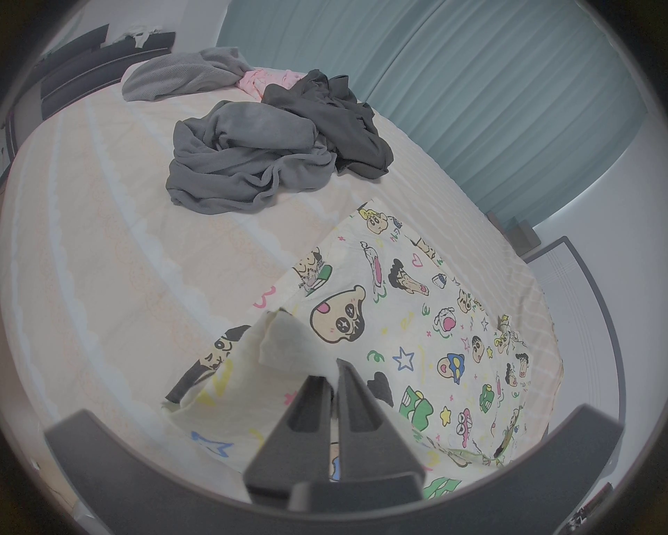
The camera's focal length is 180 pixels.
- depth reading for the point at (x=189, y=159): 4.3 inches
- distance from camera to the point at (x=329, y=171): 8.3 inches
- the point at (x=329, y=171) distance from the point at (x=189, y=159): 6.1 inches
